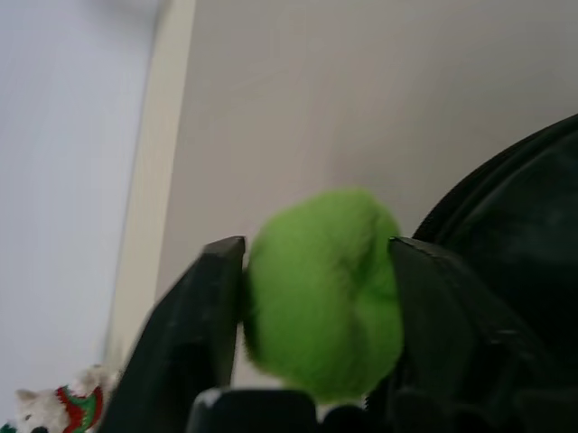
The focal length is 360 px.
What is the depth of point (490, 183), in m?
0.116
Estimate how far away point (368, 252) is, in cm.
10.0
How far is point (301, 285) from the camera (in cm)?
8.7
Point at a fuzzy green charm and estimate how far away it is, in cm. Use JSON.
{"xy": [323, 320], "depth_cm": 8.4}
